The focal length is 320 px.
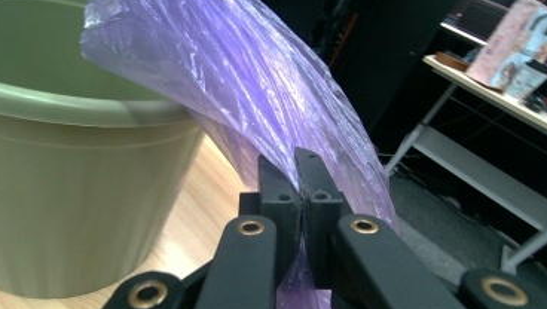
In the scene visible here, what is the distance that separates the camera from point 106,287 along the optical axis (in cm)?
26.7

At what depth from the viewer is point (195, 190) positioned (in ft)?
1.285

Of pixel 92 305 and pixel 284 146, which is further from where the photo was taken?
pixel 92 305

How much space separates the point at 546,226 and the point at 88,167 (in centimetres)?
200.5

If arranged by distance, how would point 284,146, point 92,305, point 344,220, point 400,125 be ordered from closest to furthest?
1. point 344,220
2. point 284,146
3. point 92,305
4. point 400,125

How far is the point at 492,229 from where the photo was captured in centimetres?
190.8

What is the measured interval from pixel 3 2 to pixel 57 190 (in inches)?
7.05

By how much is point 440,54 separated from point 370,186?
1.451 m

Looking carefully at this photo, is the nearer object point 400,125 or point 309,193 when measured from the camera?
point 309,193

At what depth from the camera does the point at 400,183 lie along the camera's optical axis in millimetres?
1960

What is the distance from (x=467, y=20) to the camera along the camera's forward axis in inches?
58.66

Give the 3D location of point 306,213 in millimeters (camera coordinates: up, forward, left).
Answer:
(-15, 81, -8)

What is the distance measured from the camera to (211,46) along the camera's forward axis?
0.124 m

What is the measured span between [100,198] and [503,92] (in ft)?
4.828

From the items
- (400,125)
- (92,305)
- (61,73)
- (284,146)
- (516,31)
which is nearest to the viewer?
(284,146)

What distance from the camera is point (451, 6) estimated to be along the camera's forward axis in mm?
1324

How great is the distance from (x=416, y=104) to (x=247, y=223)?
1.877 metres

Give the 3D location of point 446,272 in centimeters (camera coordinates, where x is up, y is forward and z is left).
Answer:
(-52.9, 148.5, -77.2)

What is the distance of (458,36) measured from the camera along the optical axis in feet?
4.805

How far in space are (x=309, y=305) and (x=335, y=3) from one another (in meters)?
2.029

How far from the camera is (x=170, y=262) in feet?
1.009

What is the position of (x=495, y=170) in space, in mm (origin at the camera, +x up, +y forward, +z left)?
(-79, 1696, -1131)

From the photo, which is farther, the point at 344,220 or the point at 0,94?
the point at 0,94
